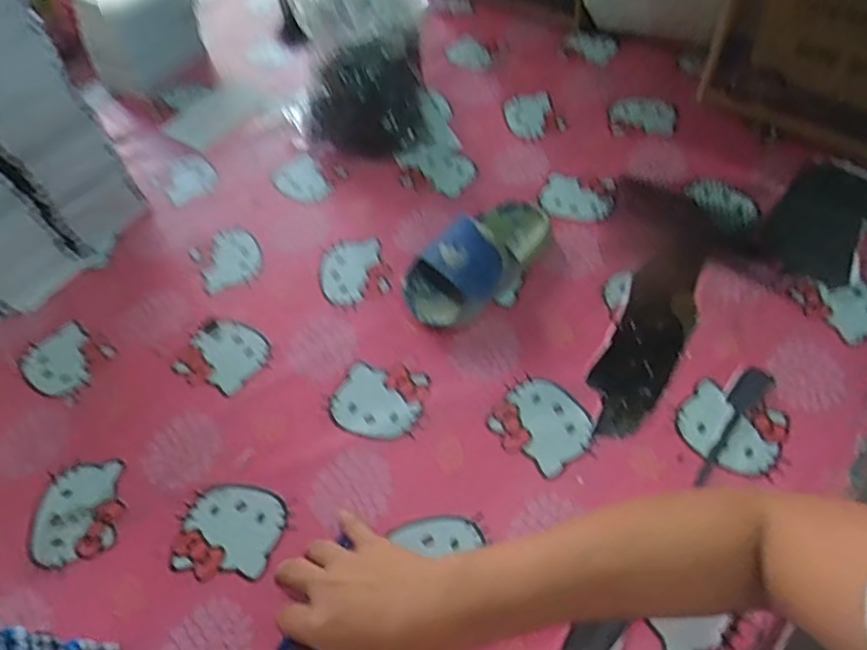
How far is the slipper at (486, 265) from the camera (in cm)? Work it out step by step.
Edge pixels: (414, 315), (539, 207)
Physical span across the view ≈ 16.0 cm
Span in pixels = √((539 - 414)² + (315 - 207)²) = 165 px
Focal length ≈ 580 px
Distance = focal length × physical span / span in pixels = 580 × 16.0 / 165 = 56.2 cm
